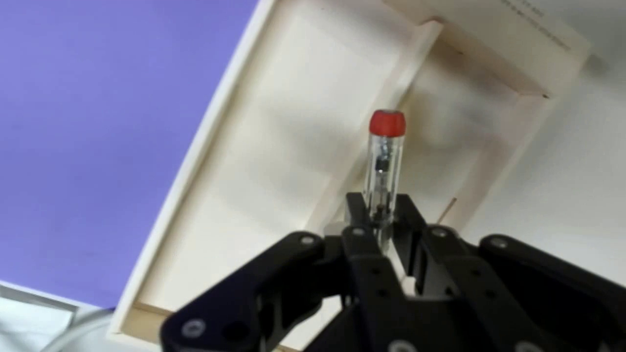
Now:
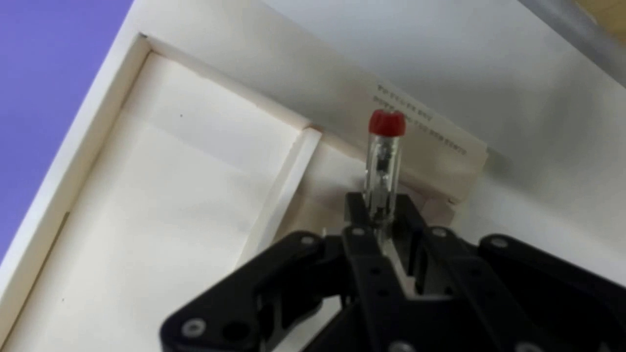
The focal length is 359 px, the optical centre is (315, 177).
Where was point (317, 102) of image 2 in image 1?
out of view
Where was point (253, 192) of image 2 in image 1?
[373, 80]
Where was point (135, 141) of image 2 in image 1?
[287, 31]
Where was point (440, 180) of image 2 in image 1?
[541, 74]
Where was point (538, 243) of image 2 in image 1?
[621, 147]
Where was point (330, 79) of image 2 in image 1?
out of view
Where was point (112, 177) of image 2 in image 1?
[269, 60]
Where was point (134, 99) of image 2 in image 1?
out of view
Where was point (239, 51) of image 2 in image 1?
out of view
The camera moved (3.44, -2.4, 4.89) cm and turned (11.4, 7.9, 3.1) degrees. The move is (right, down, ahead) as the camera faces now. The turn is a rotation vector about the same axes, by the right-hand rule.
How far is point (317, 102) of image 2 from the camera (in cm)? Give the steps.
In image 1: out of view, so can't triangulate
Depth ≈ 16.6 cm
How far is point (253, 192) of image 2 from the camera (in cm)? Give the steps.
In image 1: (373, 80)
Lens distortion: small
Corrected for the turn = (373, 80) rotated by (-11.4, -7.9, -3.1) degrees = (319, 153)
Disparity in x = 319 - 253 = 66 px
Pixels from centre = 319 - 315 = 4 px
Depth = (focal length · move right - pixels from centre · move ahead) / disparity = (359 · 3.44 - 4 · 4.89) / 66 = (1234.96 - 19.56) / 66 = 1215.4 / 66 = 18.4 cm
